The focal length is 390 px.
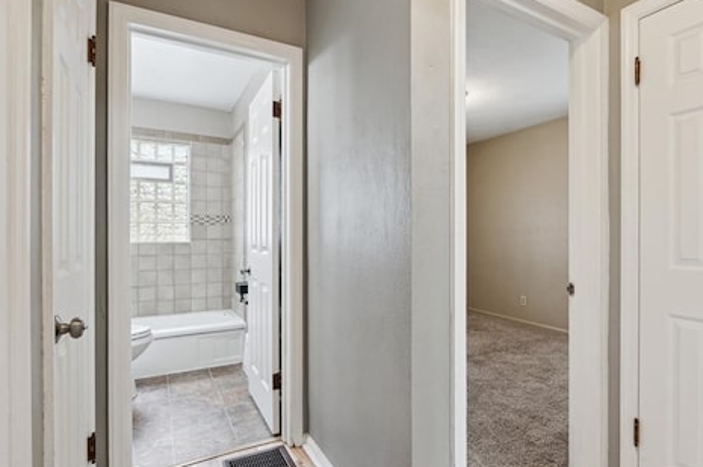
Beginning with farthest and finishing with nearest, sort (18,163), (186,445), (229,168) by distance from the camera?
(229,168) > (186,445) > (18,163)

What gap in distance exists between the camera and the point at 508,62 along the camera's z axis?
122 inches

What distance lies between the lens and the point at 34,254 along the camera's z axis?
1026mm

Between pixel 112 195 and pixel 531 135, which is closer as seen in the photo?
pixel 112 195

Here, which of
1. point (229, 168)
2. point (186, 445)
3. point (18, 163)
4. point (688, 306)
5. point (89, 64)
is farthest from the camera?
point (229, 168)

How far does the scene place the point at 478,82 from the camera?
11.6 ft

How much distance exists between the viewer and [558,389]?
2.80 metres

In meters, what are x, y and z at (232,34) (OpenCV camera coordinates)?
(-0.58, -0.99, 2.01)

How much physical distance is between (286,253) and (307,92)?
34.5 inches

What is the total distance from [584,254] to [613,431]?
2.63ft

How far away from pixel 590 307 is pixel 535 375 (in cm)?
171

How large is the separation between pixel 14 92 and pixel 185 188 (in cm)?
383

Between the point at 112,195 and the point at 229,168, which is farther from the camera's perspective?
the point at 229,168

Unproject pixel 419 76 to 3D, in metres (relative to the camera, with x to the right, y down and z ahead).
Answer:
(0.23, -0.51, 1.25)

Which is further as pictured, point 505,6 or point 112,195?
point 112,195

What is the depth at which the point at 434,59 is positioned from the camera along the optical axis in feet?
4.18

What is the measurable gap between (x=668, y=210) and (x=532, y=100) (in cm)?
294

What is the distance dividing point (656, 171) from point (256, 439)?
2403 mm

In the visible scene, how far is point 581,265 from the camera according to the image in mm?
1710

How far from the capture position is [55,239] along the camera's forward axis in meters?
1.14

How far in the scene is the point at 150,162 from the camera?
4453 mm

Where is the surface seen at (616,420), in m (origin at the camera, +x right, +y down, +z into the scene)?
(1.19, 0.84, 1.64)

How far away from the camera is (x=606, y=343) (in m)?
1.66
